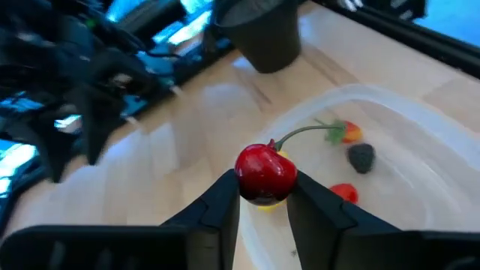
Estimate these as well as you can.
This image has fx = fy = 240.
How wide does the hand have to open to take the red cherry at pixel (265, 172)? ~1.0 in
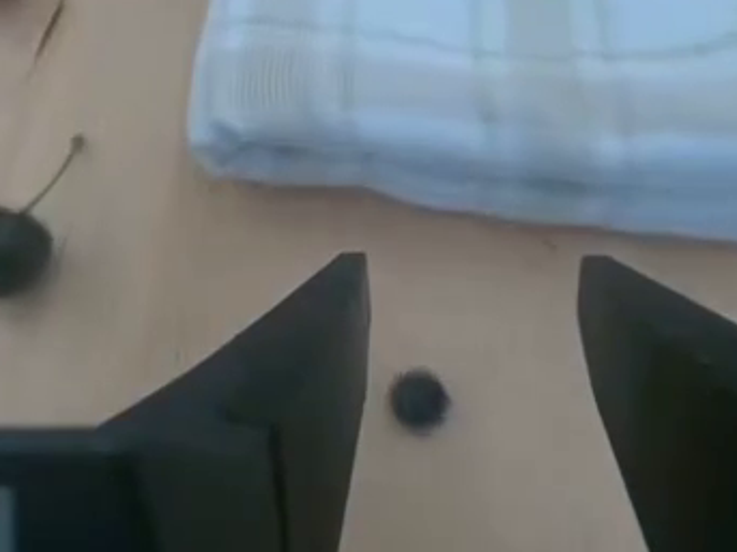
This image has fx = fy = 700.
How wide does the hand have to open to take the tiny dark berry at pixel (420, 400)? ~0.6 in
